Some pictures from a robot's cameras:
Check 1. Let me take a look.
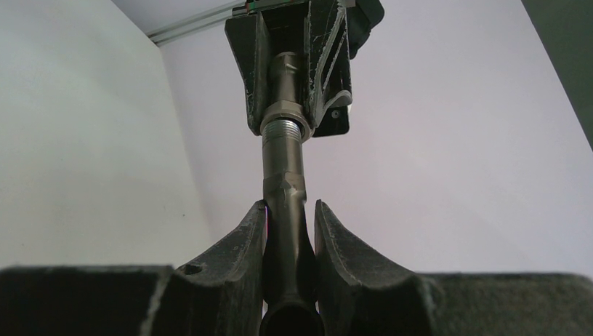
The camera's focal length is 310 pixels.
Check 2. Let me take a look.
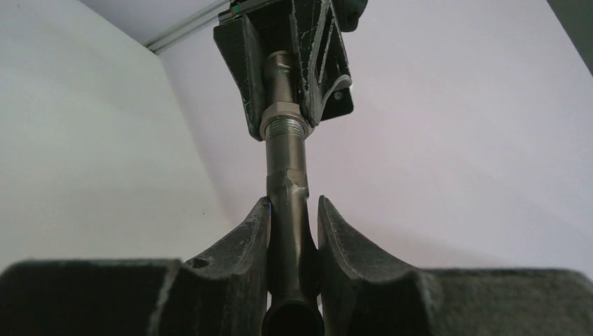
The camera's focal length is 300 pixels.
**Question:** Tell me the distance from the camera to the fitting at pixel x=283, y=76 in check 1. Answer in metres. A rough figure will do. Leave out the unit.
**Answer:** 0.17

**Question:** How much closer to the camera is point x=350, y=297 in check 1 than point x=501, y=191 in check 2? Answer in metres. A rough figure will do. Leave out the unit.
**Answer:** 0.66

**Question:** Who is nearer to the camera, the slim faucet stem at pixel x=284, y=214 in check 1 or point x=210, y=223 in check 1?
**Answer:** slim faucet stem at pixel x=284, y=214 in check 1

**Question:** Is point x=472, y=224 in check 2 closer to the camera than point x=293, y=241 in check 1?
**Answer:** No

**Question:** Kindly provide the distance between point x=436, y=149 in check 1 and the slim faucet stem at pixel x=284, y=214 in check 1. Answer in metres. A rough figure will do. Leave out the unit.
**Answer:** 0.74

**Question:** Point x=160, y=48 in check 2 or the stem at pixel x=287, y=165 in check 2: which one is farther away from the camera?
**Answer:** point x=160, y=48 in check 2

